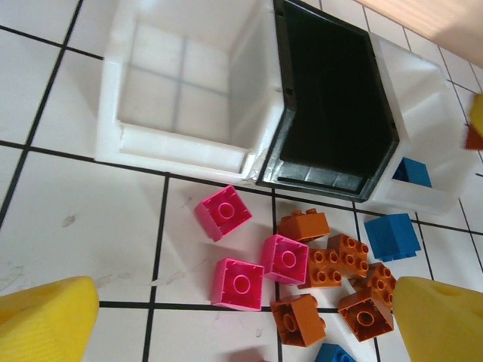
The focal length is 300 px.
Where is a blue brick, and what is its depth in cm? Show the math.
Position in the image: (391, 234)
Edge pixels: (385, 215), (399, 259)
Size in the image = sqrt((399 - 385)**2 + (259 - 215)**2) = 46 px
Physical size ~ 4.4 cm
Depth = focal length * physical size / size in the image = 300 * 4.4 / 46 = 28.7 cm
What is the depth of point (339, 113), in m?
0.331
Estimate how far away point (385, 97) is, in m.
0.284
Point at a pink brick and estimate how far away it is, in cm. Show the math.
Position in the image: (220, 213)
Edge pixels: (202, 226), (241, 199)
Size in the image = sqrt((241 - 202)**2 + (226 - 199)**2) = 47 px
Physical size ~ 3.7 cm
Depth = focal length * physical size / size in the image = 300 * 3.7 / 47 = 23.6 cm
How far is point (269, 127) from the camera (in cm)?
22.2
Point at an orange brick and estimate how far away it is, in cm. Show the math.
Position in the image: (322, 274)
Edge pixels: (319, 249), (319, 287)
Size in the image = 287 - 249 = 38 px
Physical size ~ 3.1 cm
Depth = focal length * physical size / size in the image = 300 * 3.1 / 38 = 24.5 cm
